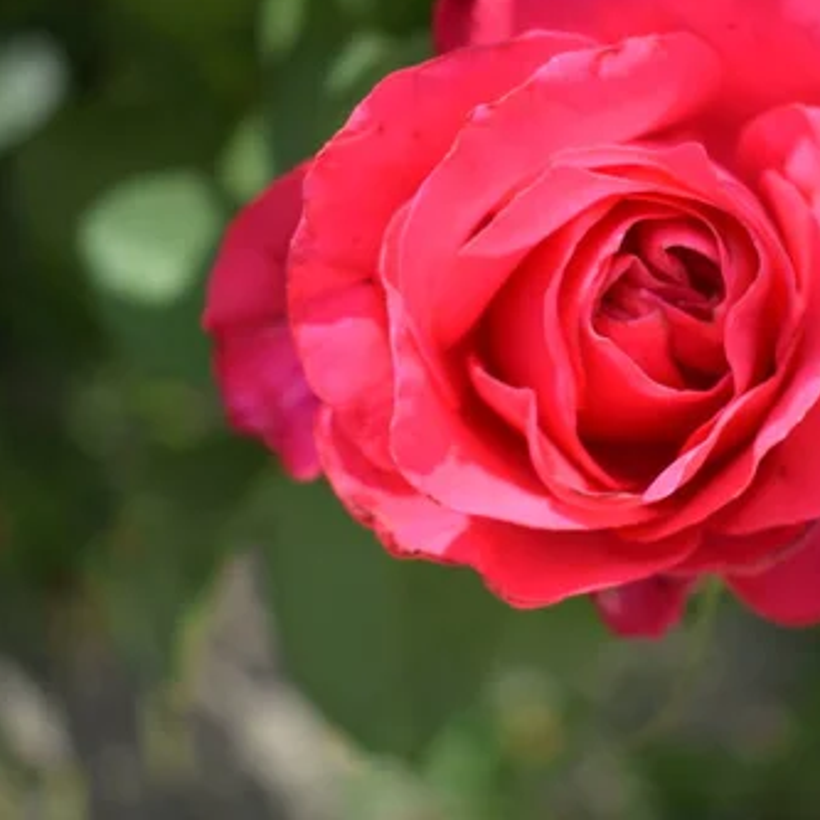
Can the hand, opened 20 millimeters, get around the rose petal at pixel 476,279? No
